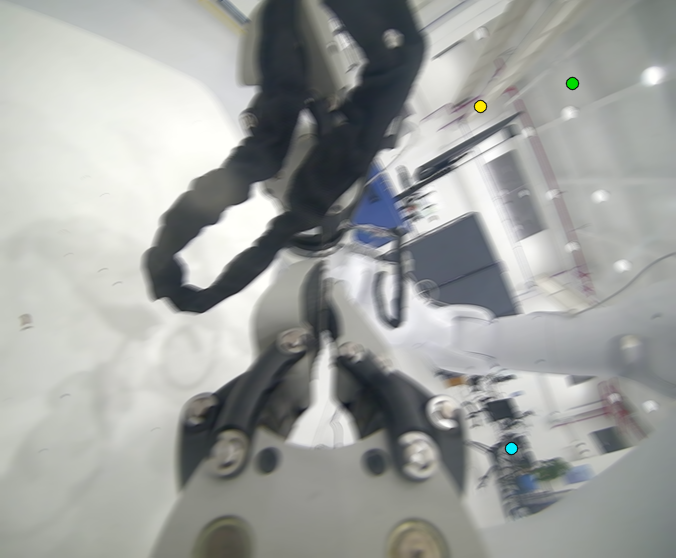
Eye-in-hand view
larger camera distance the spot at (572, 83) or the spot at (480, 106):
the spot at (480, 106)
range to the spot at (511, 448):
4.56 m
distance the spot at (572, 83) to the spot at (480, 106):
1.96 m
